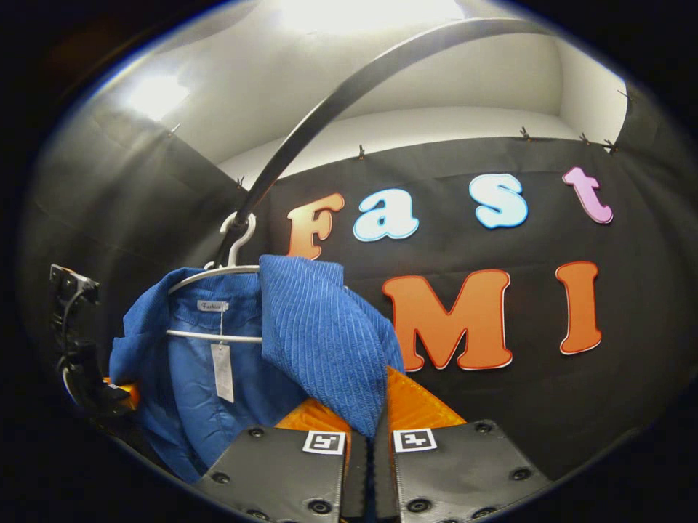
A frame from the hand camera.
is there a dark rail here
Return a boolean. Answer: true
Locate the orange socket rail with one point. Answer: I'd need a view that shows the orange socket rail, and this one doesn't.
